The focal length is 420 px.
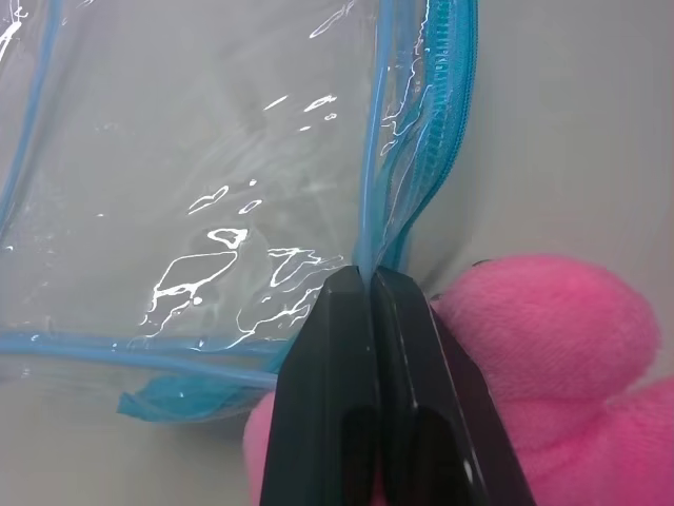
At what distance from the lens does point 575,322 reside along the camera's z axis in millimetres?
69

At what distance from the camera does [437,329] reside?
0.220 ft

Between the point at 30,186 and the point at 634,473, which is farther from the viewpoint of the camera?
the point at 30,186

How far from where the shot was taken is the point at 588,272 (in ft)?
0.25

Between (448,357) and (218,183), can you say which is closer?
(448,357)

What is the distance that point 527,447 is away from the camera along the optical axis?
0.07 m

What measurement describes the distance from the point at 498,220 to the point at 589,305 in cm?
4.8

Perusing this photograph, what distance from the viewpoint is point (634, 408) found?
0.08 m

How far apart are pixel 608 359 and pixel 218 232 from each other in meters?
0.10

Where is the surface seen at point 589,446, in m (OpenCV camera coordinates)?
(0.047, 0.035, 0.076)

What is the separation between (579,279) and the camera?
74mm

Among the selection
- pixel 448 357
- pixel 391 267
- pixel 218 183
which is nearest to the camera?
pixel 448 357

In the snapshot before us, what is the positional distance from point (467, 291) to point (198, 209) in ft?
0.30

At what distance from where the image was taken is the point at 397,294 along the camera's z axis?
0.07 meters

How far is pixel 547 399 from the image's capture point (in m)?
0.07

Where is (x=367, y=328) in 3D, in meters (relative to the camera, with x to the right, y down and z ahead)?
(0.005, 0.012, 0.067)

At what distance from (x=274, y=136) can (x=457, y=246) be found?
0.223ft

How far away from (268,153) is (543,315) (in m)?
0.10

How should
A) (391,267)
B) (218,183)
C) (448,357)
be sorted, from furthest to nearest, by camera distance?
(218,183) > (391,267) > (448,357)

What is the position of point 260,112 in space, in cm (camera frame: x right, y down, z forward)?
(-2.6, -4.8, 14.1)

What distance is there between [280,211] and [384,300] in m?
0.06

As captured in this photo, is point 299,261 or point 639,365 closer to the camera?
point 639,365

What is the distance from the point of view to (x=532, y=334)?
7.1 centimetres
